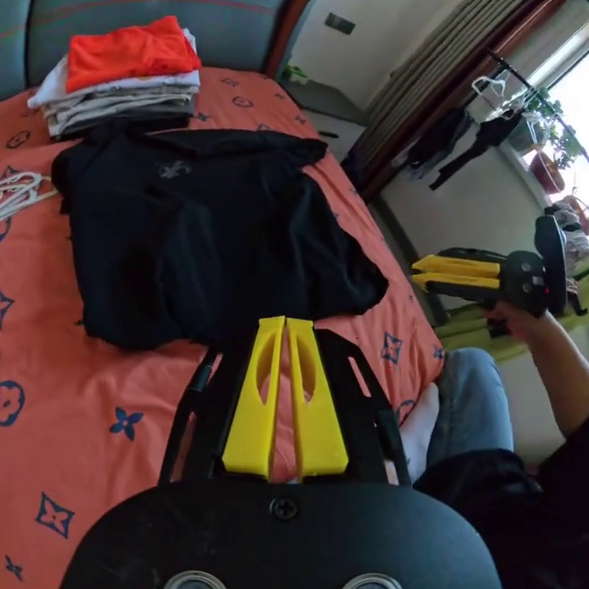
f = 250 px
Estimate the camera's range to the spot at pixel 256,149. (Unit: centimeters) 54.8 cm
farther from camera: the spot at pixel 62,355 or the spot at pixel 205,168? the spot at pixel 205,168
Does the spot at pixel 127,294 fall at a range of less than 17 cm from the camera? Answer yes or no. no
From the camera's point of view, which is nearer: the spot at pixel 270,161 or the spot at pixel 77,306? the spot at pixel 77,306
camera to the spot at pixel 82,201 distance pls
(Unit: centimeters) 29.5 cm
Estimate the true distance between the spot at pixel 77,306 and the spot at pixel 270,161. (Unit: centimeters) 50.0 cm
